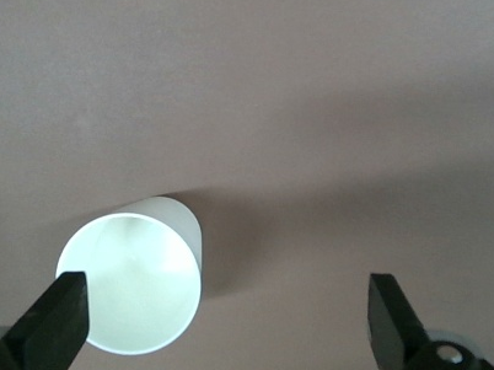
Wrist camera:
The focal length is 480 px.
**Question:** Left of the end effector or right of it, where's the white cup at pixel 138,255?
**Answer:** Left

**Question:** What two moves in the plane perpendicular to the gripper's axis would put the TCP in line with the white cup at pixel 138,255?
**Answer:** Left by 7.3 centimeters, down by 4.6 centimeters

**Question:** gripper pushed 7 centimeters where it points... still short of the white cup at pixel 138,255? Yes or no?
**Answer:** Yes

